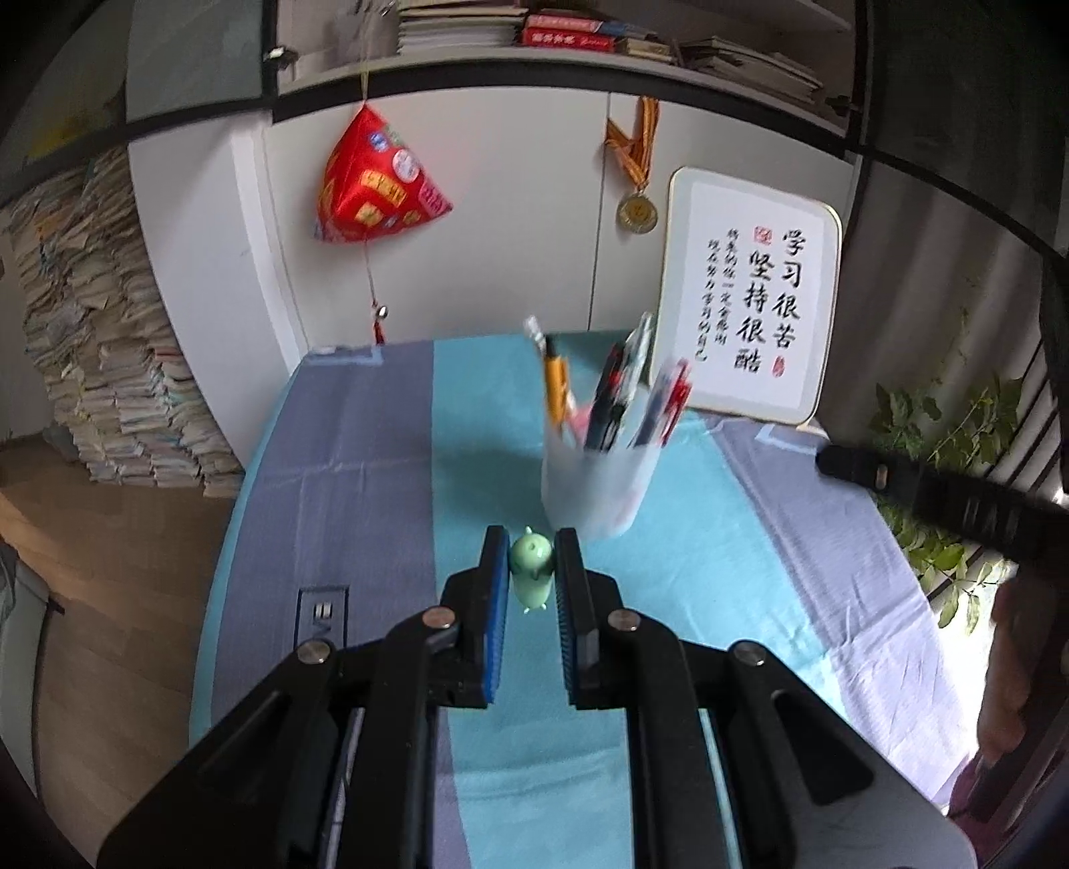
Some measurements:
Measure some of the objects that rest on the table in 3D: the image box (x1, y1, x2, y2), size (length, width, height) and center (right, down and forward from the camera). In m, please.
white pen holder: [541, 420, 662, 541]; [0.065, 0.020, 0.088]; [0.036, 0.041, 0.254] m

